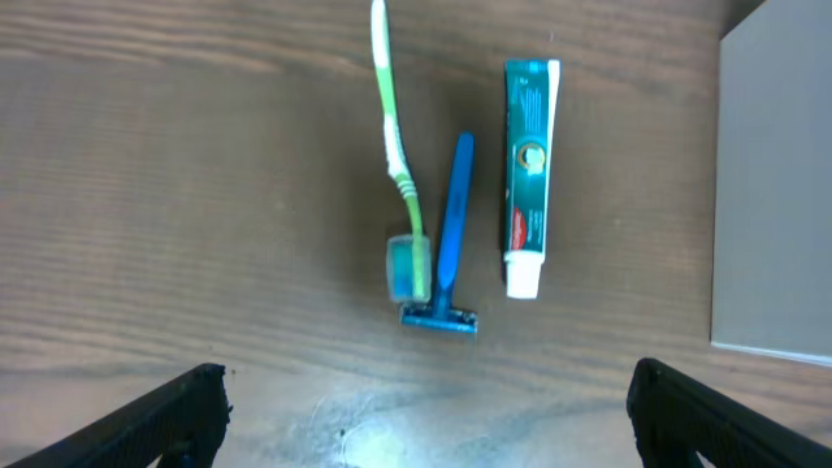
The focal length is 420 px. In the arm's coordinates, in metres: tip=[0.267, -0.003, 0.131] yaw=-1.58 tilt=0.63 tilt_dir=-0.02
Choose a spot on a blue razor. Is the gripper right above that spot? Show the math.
Blue razor: pixel (434, 316)
Going straight down, the gripper lands at: (414, 340)
Gap right in the picture ≈ 0.011 m
Gap up in the picture ≈ 0.014 m
Picture right, in the arm's axes = (cos(yaw), sin(yaw)) = (cos(-1.58), sin(-1.58)) = (-0.009, -1.000)
Picture up, in the arm's axes = (-sin(yaw), cos(yaw)) = (1.000, -0.009)
Move = gap right × picture right + gap up × picture up = 0.011 × (-0.009, -1.000) + 0.014 × (1.000, -0.009) = (0.014, -0.011) m
Goal = tip + move = (0.267, -0.003) + (0.014, -0.011) = (0.281, -0.014) m
Length of the move = √(0.014² + (-0.011)²) = 0.018 m
Lined up (within 0.02 m)? 0.018 < 0.02, so yes
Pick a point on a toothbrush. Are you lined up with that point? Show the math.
Toothbrush: pixel (397, 164)
Going straight down, the gripper lands at: (414, 340)
Gap right in the picture ≈ -0.011 m
Gap up in the picture ≈ 0.101 m
Picture right, in the arm's axes = (cos(yaw), sin(yaw)) = (cos(-1.58), sin(-1.58)) = (-0.009, -1.000)
Picture up, in the arm's axes = (-sin(yaw), cos(yaw)) = (1.000, -0.009)
Move = gap right × picture right + gap up × picture up = -0.011 × (-0.009, -1.000) + 0.101 × (1.000, -0.009) = (0.101, 0.010) m
Goal = tip + move = (0.267, -0.003) + (0.101, 0.010) = (0.368, 0.007) m
Length of the move = √(0.101² + 0.010²) = 0.101 m
Lined up (within 0.02 m)? 0.101 ≥ 0.02, so no
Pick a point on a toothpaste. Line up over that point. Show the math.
Toothpaste: pixel (533, 76)
Going straight down, the gripper lands at: (414, 340)
Gap right in the picture ≈ 0.070 m
Gap up in the picture ≈ 0.156 m
Picture right, in the arm's axes = (cos(yaw), sin(yaw)) = (cos(-1.58), sin(-1.58)) = (-0.009, -1.000)
Picture up, in the arm's axes = (-sin(yaw), cos(yaw)) = (1.000, -0.009)
Move = gap right × picture right + gap up × picture up = 0.070 × (-0.009, -1.000) + 0.156 × (1.000, -0.009) = (0.155, -0.071) m
Goal = tip + move = (0.267, -0.003) + (0.155, -0.071) = (0.422, -0.074) m
Length of the move = √(0.155² + (-0.071)²) = 0.170 m
Lined up before moving (within 0.02 m)? 0.170 ≥ 0.02, so no
